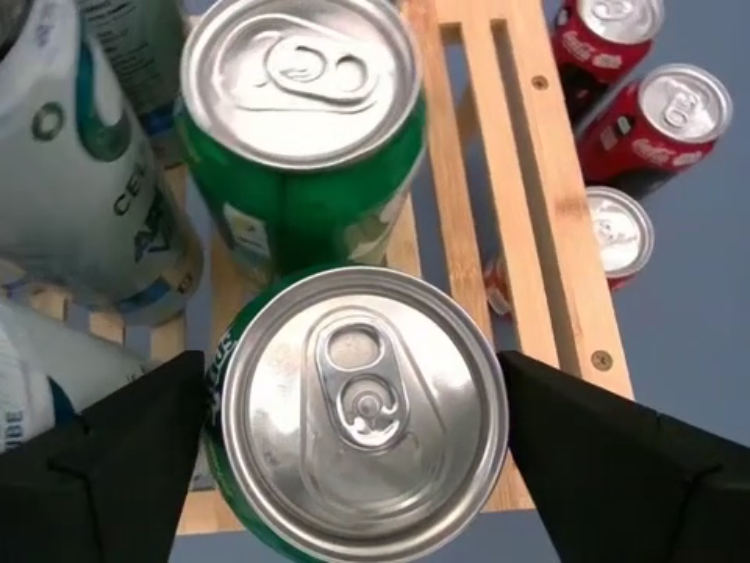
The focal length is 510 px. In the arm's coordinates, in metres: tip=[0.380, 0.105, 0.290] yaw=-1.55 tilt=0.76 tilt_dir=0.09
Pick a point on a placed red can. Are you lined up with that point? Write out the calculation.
Placed red can: pixel (621, 221)
Where the gripper would land if lowered straight down: (351, 375)
Offset right in the picture ≈ 0.161 m
Offset up in the picture ≈ 0.121 m
Picture right, in the arm's axes = (cos(yaw), sin(yaw)) = (cos(-1.55), sin(-1.55)) = (0.021, -1.000)
Picture up, in the arm's axes = (-sin(yaw), cos(yaw)) = (1.000, 0.021)
Move = offset right * picture right + offset up * picture up = 0.161 * (0.021, -1.000) + 0.121 * (1.000, 0.021) = (0.124, -0.158) m
Goal = tip + move = (0.380, 0.105) + (0.124, -0.158) = (0.504, -0.053) m
Length of the move = sqrt(0.124^2 + (-0.158)^2) = 0.201 m
Lined up (within 0.02 m)? 0.201 >= 0.02, so no
